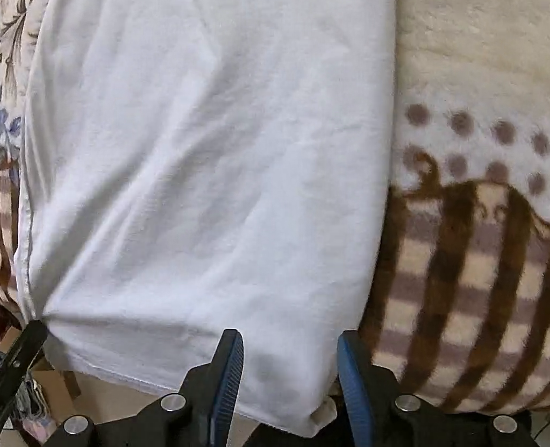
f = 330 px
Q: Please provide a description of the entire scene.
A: A large, slightly wrinkled white cloth lies across the centre and left of the view. Beneath it is a fuzzy cream and brown textile with dots and a checked pattern, most visible on the right. Dark parts of a gripper appear along the bottom edge.
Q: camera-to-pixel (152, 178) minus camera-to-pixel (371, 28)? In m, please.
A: Subtracting the depth of pixel (371, 28) from that of pixel (152, 178) gives 0.049 metres.
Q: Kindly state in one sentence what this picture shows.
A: The picture shows a white cloth spread over a patterned brown and cream textile, with part of a dark gripper in the foreground.
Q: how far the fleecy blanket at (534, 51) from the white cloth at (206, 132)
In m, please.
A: As the crow flies, the fleecy blanket at (534, 51) to the white cloth at (206, 132) is 0.170 metres.
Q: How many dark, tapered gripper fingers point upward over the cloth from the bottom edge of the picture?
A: There are two.
